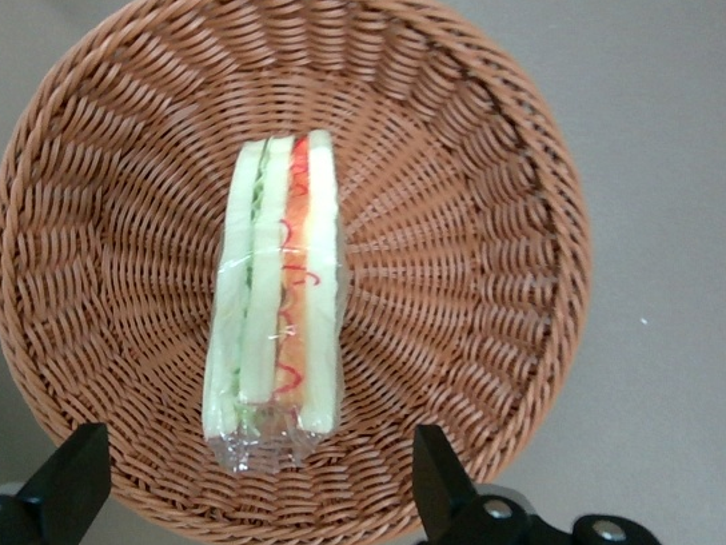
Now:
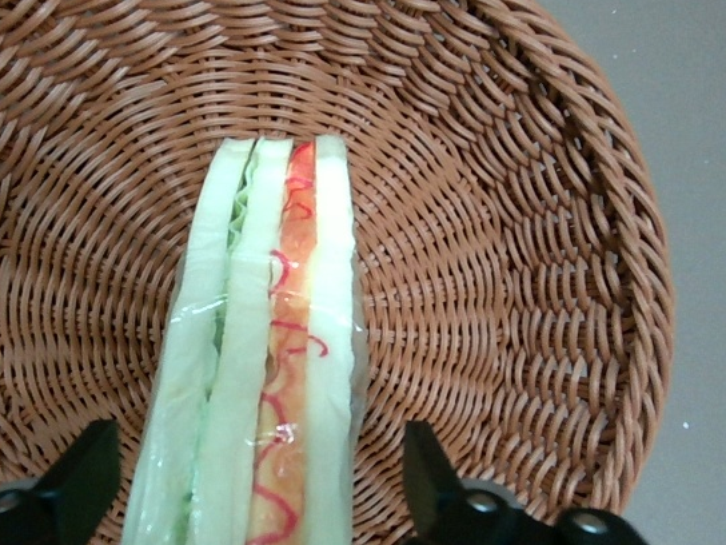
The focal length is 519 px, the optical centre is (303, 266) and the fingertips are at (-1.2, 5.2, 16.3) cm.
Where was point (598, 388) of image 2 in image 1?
[541, 294]
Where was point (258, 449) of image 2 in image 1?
[276, 341]
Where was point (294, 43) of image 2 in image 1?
[288, 61]
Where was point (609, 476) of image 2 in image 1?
[548, 356]
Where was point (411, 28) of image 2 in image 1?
[370, 42]
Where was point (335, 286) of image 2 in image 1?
[323, 239]
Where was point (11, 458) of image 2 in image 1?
[128, 383]
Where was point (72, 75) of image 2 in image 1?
[134, 110]
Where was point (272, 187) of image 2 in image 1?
[280, 174]
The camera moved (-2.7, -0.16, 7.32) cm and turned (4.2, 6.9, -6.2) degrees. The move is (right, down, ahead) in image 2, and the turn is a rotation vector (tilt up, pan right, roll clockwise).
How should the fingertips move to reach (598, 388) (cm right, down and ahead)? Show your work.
Same point in image 1: (541, 294)
Lens distortion: small
Without the rotation = (541, 294) rotated by (-4.2, -6.9, 6.2) degrees = (464, 352)
Shift in x = 464 - 598 = -134 px
Pixels from centre = 464 - 303 = 161 px
Depth = (focal length · move right - pixels from centre · move ahead) / shift = (519 · (-2.7) - 161 · 7.32) / (-134) = (-1401.3 - 1178.52) / (-134) = -2579.82 / (-134) = 19.3 cm
Right of the camera = (x - centre x) · depth / focal length = (598 - 303) · 19.3 / 519 = 11.0 cm
Down from the camera = (y - centre y) · depth / focal length = (388 - 266) · 19.3 / 519 = 4.5 cm
Offset = (right, down, depth) - fingertips = (11.0, 4.5, 19.3) - (-1.2, 5.2, 16.3) = (12.2, -0.7, 3.0) cm
Between the fingers? no
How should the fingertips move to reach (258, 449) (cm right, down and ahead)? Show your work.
Same point in image 1: (276, 341)
Lens distortion: small
Without the rotation = (276, 341) rotated by (-4.2, -6.9, 6.2) degrees = (202, 375)
Shift in y = 375 - 449 = -74 px
Pixels from centre = 375 - 266 = 109 px
Depth = (focal length · move down - pixels from centre · move ahead) / shift = (519 · (-0.16) - 109 · 7.32) / (-74) = (-83.04 - 797.88) / (-74) = -880.92 / (-74) = 11.9 cm
Right of the camera = (x - centre x) · depth / focal length = (258 - 303) · 11.9 / 519 = -1.0 cm
Down from the camera = (y - centre y) · depth / focal length = (449 - 266) · 11.9 / 519 = 4.2 cm
Offset = (right, down, depth) - fingertips = (-1.0, 4.2, 11.9) - (-1.2, 5.2, 16.3) = (0.2, -1.0, -4.4) cm
Between the fingers? maybe
